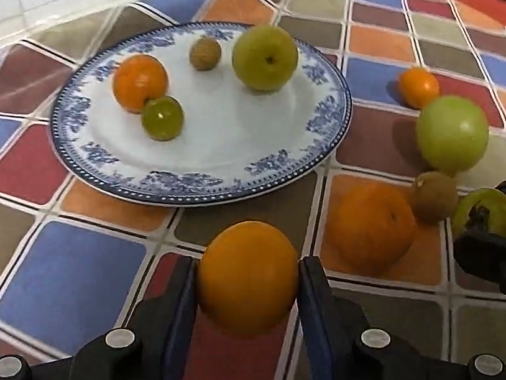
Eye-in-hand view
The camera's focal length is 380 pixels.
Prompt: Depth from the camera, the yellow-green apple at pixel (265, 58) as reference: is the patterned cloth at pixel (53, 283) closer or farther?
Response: closer

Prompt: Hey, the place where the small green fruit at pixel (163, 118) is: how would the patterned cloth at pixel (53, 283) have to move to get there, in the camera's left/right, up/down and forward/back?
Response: right by 4.8 cm, then up by 9.1 cm, then forward by 6.0 cm

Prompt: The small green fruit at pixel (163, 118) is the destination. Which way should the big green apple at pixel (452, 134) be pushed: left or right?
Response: left

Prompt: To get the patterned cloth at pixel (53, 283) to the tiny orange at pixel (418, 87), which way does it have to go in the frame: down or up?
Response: up

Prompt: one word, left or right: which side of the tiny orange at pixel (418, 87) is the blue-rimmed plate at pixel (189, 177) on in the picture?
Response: left

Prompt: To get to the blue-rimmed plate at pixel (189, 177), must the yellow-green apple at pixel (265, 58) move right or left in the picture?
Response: left

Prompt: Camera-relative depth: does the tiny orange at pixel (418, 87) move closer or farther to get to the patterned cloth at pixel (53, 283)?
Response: closer

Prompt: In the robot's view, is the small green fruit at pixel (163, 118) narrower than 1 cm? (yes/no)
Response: no

